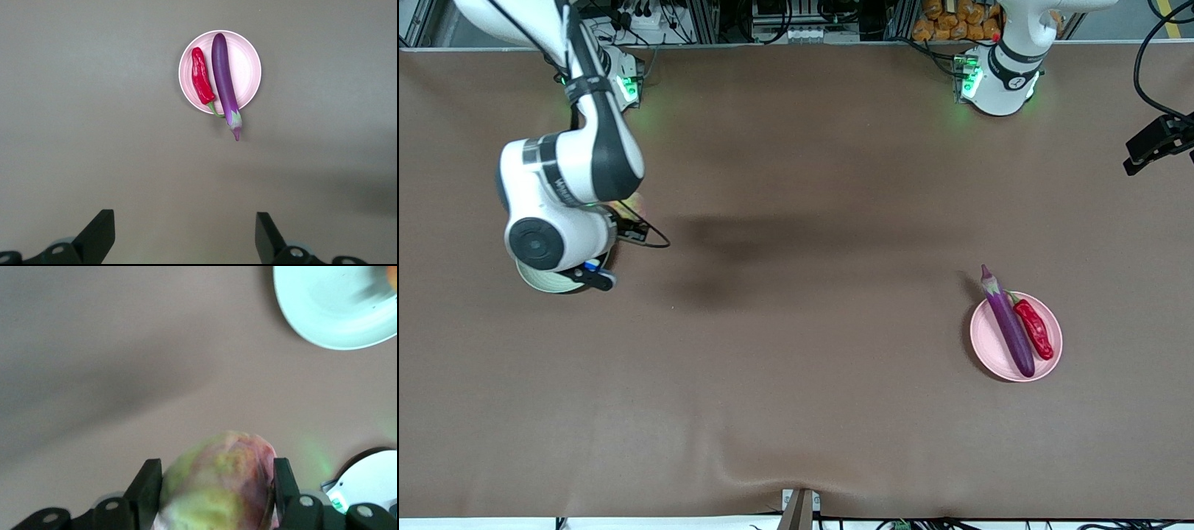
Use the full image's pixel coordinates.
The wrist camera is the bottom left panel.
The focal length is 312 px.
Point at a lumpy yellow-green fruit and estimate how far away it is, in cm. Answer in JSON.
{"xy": [217, 495], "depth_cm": 13.2}
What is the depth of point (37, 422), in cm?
34.0
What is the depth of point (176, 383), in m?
0.359
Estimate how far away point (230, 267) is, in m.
0.300
